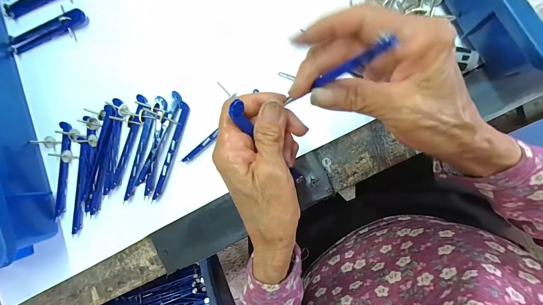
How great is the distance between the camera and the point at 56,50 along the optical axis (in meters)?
0.333

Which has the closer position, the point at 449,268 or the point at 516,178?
the point at 516,178

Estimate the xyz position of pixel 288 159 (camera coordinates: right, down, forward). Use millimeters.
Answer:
(13, 5, 191)

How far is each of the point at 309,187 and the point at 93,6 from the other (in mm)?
376

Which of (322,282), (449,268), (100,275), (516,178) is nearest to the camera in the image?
(516,178)

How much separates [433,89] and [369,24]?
0.163ft

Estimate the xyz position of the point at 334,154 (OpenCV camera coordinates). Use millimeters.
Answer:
(71, 2, 282)

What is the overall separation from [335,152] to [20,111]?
401 millimetres

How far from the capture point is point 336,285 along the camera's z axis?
26.4 cm

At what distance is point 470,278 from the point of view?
18.7 centimetres

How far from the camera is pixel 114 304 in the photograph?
46.9cm

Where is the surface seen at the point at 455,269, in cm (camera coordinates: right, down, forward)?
(15.2, 9.7, 20.8)

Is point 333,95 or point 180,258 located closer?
point 333,95

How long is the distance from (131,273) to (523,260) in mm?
405

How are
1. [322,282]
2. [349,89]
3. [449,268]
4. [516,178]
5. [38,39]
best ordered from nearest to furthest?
[349,89] → [516,178] → [449,268] → [322,282] → [38,39]

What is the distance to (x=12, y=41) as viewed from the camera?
0.338 m

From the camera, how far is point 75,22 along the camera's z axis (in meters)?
0.331

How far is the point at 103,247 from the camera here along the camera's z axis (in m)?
0.348

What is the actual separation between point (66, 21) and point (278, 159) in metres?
0.365

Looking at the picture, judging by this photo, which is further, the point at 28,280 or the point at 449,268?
the point at 28,280

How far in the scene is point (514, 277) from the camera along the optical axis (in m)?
0.194

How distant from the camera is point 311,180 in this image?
0.894ft

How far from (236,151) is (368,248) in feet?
0.663
